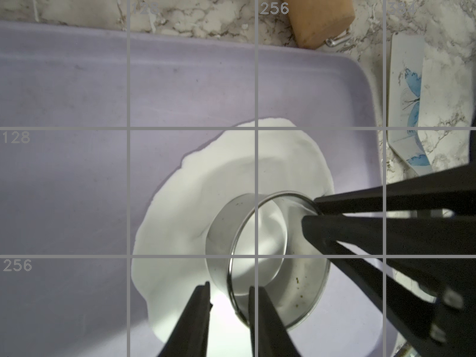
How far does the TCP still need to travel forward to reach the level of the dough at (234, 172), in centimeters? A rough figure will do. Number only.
6
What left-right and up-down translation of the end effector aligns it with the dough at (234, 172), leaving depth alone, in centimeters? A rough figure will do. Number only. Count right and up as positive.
(0, 3)
